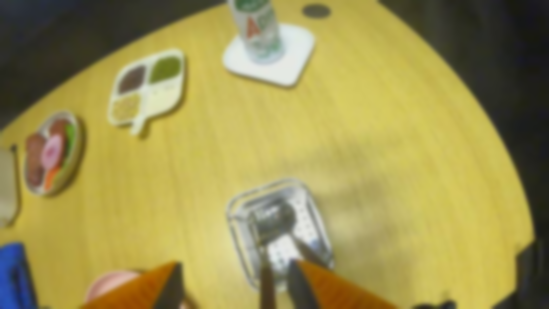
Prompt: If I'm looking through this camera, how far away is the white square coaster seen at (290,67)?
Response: That's 388 mm.

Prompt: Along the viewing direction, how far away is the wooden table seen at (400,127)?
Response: It's 327 mm away.

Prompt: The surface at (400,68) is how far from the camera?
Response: Approximately 364 mm.

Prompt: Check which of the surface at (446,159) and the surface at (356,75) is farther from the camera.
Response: The surface at (356,75) is further.

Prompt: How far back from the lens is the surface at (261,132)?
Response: It's about 356 mm away.

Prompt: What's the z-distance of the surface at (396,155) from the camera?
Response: Estimated at 313 mm.

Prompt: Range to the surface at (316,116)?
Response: Approximately 353 mm.

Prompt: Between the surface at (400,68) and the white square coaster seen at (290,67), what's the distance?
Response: The distance is about 178 mm.

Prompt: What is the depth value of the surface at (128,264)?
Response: Estimated at 303 mm.

